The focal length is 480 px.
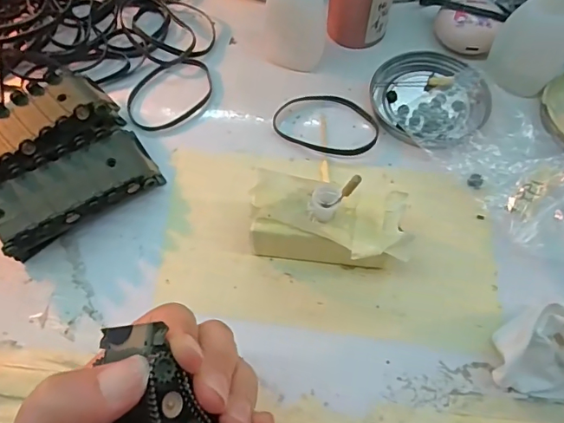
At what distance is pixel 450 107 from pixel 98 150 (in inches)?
9.03

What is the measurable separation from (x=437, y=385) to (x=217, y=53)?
0.268 m

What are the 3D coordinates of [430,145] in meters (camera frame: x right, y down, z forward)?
(0.095, -0.042, 0.312)

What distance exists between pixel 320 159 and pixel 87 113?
149 mm

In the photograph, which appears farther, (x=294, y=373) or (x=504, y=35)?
(x=504, y=35)

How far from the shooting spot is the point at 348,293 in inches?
10.70

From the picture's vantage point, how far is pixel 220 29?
1.225 feet

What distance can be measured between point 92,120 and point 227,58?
111 mm

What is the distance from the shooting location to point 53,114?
0.299 metres

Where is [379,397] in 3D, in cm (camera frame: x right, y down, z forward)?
(5.0, 9.4, 24.4)

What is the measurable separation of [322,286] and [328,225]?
0.129ft

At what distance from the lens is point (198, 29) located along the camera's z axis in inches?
14.56

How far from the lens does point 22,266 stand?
11.07 inches

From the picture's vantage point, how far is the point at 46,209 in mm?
271

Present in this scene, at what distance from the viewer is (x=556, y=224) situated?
0.938ft

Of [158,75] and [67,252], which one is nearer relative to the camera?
[67,252]

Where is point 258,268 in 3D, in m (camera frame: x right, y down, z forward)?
(-0.014, 0.033, 0.280)

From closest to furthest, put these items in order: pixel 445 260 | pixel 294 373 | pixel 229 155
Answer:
pixel 294 373
pixel 445 260
pixel 229 155

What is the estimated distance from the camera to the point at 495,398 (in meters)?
0.244

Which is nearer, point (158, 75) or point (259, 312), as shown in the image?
point (259, 312)

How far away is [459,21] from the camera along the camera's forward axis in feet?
1.134

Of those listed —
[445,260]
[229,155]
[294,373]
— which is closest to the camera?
[294,373]

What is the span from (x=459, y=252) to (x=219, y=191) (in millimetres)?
150
